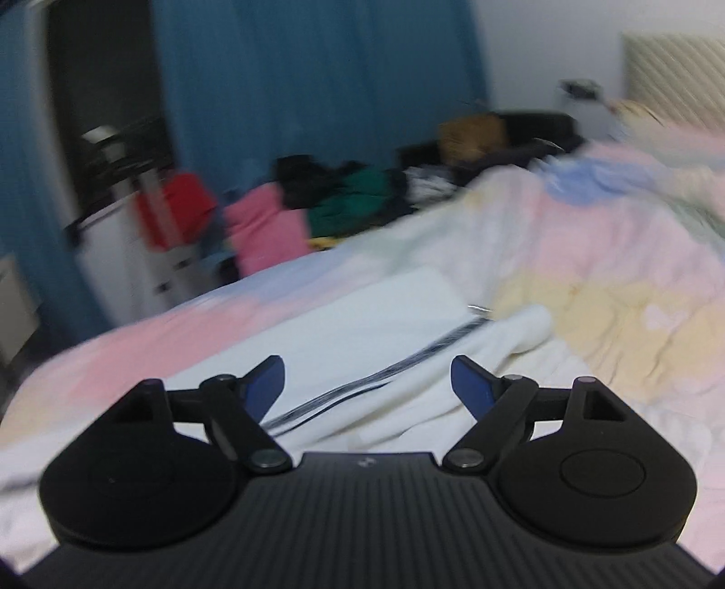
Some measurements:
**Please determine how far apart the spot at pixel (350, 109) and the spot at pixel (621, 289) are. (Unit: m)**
1.435 m.

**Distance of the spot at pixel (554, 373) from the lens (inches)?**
11.0 in.

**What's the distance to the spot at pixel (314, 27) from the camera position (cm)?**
121.2 cm.

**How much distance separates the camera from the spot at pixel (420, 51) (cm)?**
136.5 cm.

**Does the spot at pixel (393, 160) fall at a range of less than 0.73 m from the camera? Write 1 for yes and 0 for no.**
0

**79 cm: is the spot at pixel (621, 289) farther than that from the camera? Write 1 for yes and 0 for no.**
0

